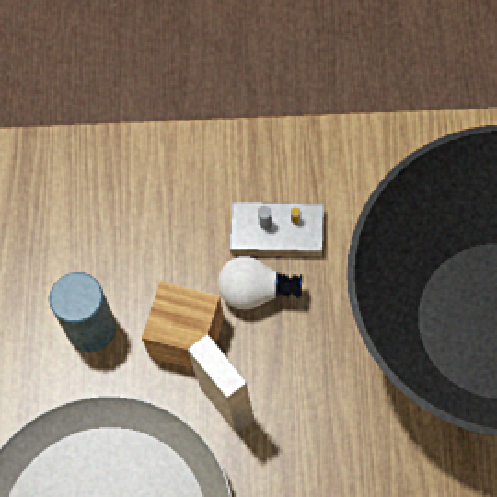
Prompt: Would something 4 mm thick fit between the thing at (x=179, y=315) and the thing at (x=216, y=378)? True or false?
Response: True

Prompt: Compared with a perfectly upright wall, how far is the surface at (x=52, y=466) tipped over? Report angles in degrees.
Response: 90°

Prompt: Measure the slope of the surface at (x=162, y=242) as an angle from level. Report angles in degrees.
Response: 0°

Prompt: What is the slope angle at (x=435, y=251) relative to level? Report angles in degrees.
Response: 56°

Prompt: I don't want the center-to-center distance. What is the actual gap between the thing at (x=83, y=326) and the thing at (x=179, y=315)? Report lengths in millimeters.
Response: 26 mm

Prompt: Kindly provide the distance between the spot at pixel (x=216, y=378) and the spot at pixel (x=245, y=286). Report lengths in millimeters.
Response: 94 mm

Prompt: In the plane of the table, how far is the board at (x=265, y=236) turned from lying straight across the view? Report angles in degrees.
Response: 3°

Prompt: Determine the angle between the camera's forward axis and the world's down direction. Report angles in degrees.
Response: 23°

